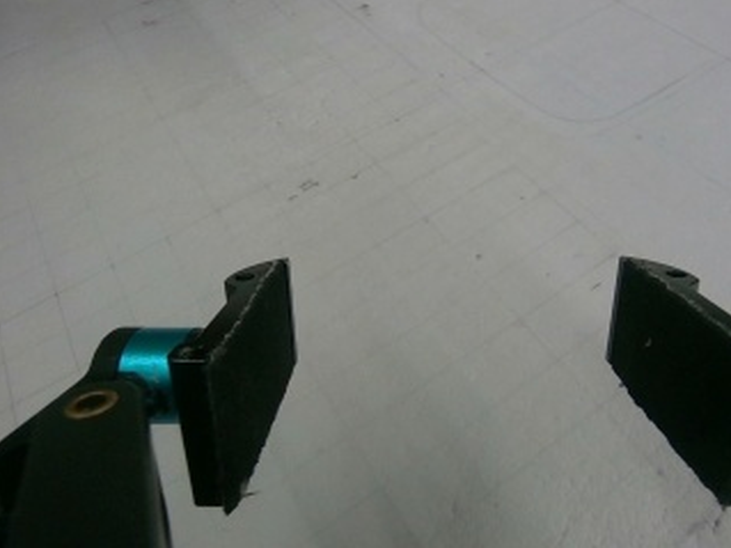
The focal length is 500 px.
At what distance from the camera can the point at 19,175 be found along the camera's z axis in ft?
0.84

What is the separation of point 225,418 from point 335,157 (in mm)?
175

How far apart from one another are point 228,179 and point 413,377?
0.422 ft

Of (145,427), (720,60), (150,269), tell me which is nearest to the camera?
(145,427)

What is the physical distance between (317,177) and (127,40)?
0.595 ft

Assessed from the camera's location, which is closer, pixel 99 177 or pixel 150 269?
pixel 150 269

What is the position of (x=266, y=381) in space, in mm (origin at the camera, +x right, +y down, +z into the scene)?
(-18, 20, 92)

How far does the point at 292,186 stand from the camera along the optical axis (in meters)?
0.23

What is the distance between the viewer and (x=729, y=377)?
0.07 meters

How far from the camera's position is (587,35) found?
0.26 metres

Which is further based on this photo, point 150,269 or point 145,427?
point 150,269

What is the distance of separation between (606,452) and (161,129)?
0.808 feet

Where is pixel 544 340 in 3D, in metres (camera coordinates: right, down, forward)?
(0.062, 0.023, 0.168)

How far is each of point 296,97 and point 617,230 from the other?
169 mm

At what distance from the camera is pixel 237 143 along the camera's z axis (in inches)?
9.72

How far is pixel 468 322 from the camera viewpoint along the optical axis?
0.579ft

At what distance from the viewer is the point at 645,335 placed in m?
0.09

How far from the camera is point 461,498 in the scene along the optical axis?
145mm

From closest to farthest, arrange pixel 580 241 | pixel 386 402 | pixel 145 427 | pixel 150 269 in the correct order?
pixel 145 427 → pixel 386 402 → pixel 580 241 → pixel 150 269

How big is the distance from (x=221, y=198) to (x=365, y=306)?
89 millimetres

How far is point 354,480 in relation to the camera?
0.501 ft

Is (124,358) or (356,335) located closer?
(124,358)

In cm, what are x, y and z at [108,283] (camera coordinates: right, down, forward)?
(-10.4, 0.4, 21.0)
